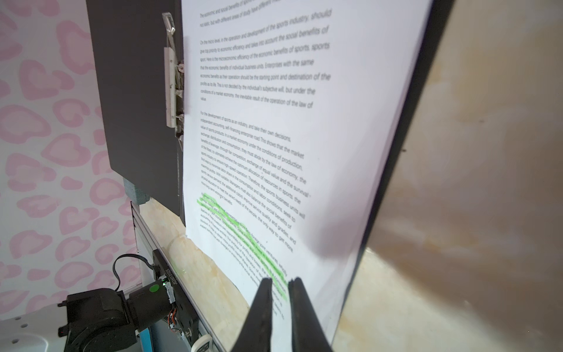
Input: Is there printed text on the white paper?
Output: Yes, there is.
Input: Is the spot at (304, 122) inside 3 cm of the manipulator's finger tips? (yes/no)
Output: no
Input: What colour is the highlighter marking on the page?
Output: The highlighter marking is bright green.
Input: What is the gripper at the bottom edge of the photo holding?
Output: Nothing; its jaws are open and empty.
